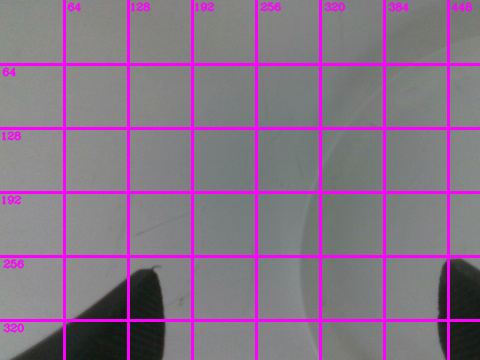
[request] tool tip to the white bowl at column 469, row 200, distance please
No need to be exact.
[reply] 106 mm.
